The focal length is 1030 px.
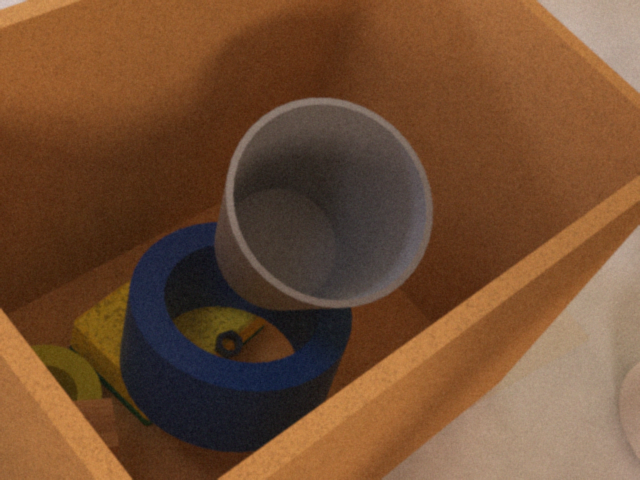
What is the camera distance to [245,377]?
0.46 m

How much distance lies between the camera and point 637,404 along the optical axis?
614mm

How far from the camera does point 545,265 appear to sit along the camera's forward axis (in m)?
0.39

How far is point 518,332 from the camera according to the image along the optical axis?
1.590ft

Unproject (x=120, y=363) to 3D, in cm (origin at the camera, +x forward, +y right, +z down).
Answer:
(50.9, -9.8, 6.1)

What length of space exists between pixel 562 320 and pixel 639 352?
0.180 feet

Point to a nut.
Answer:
(231,337)

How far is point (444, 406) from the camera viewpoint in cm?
50.6

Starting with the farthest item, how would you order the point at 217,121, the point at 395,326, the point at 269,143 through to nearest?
the point at 395,326 → the point at 217,121 → the point at 269,143

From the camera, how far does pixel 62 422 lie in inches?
11.77

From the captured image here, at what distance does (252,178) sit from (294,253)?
0.05 m

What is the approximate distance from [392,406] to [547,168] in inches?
7.30

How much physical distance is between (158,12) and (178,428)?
190mm

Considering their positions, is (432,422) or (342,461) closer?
(342,461)

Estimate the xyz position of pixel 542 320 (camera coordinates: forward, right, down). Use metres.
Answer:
(0.520, 0.112, 0.041)

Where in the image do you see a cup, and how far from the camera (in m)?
(322,208), 0.514 m

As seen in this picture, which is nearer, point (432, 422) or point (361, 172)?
point (361, 172)

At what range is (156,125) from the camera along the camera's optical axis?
51.3cm

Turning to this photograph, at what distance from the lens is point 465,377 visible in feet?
1.55
